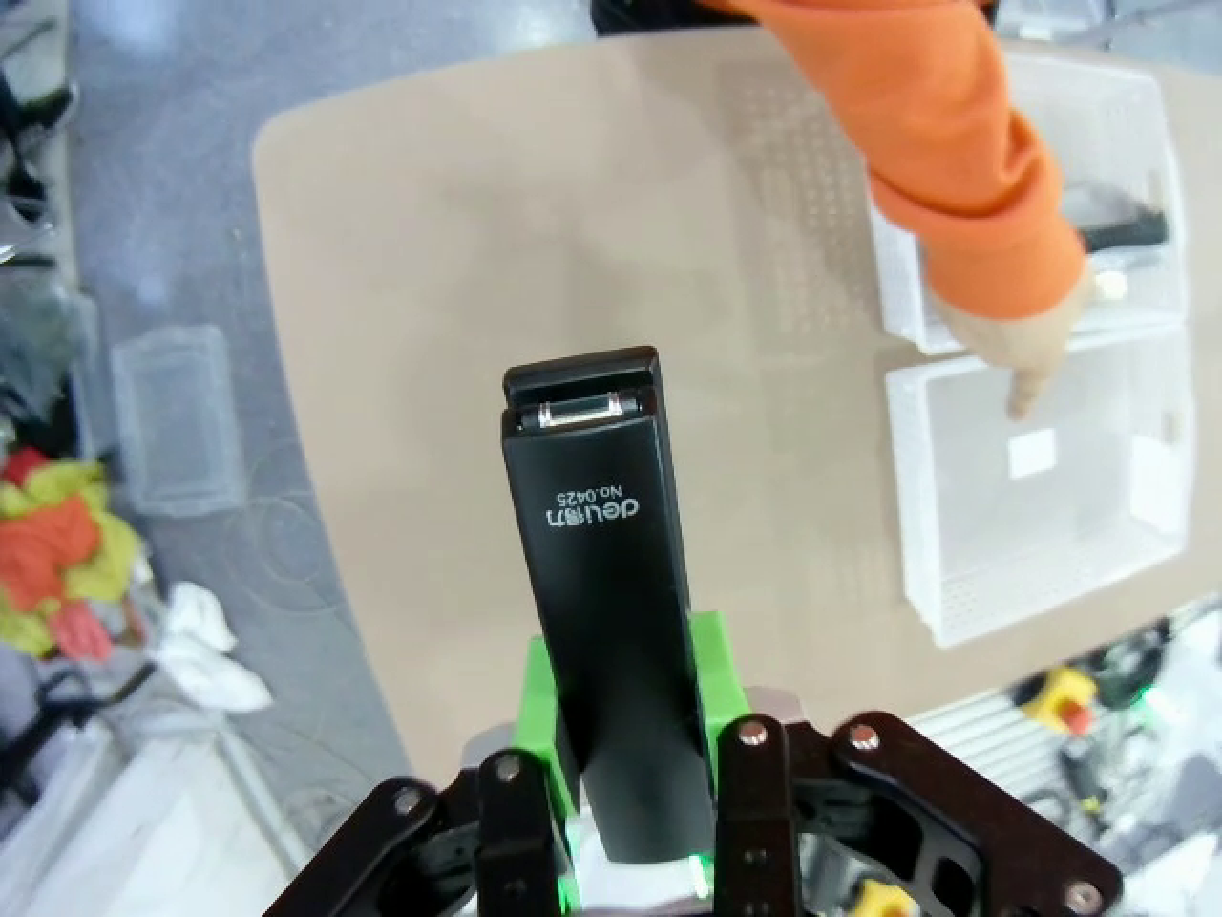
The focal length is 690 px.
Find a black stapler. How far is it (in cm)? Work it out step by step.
Position in the image: (611, 612)
Endpoints: (541, 619), (689, 599)
Size in pixels = sqrt((689 - 541)^2 + (619 - 599)^2) = 149 px
True size ≈ 2.6 cm
Depth = focal length * true size / size in pixels = 690 * 2.6 / 149 = 12.0 cm
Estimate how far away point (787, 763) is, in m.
0.097
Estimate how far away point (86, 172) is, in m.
1.160
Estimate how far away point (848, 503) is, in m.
0.520
